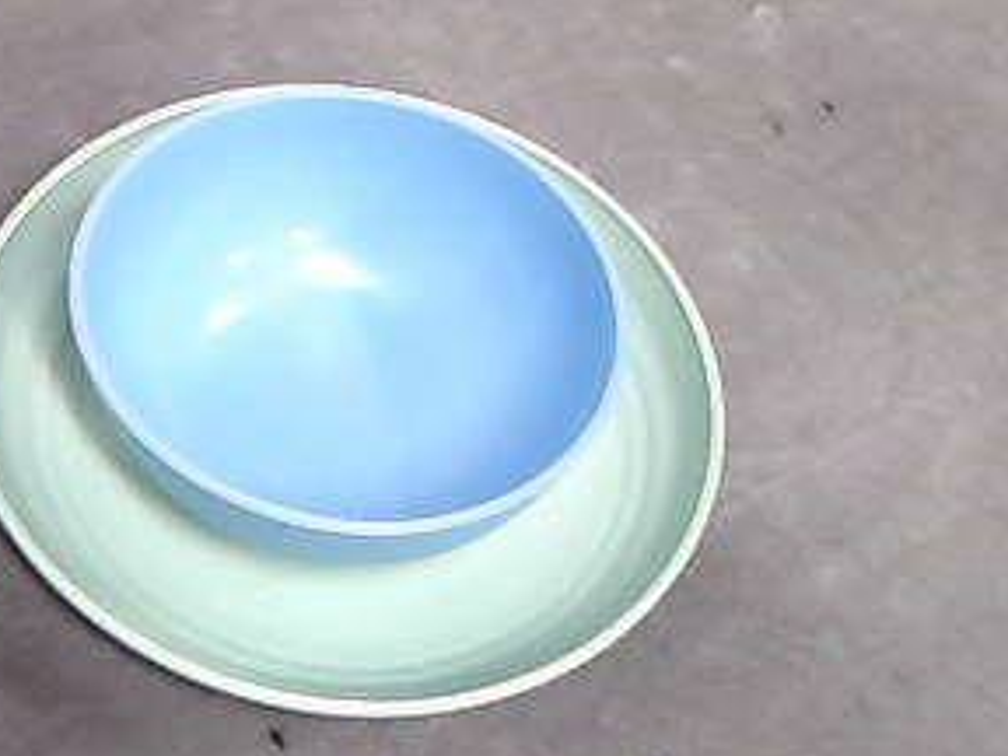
The way the plate at (579, 565) must go, vertically in the frame, to land at the bowl at (341, 309) is up.
With the plate at (579, 565) as the reference, the bowl at (341, 309) lies to the left in the picture.
